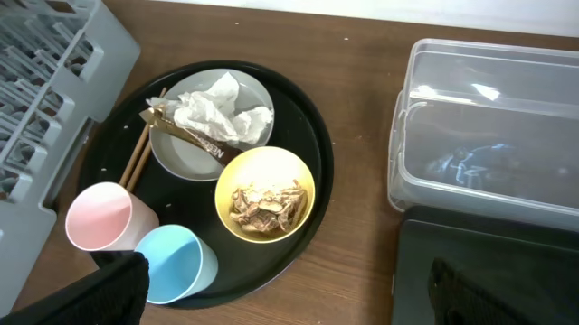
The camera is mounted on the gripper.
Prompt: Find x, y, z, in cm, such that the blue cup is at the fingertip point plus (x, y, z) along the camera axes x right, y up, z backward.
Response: (-12.8, -8.3, -26.3)

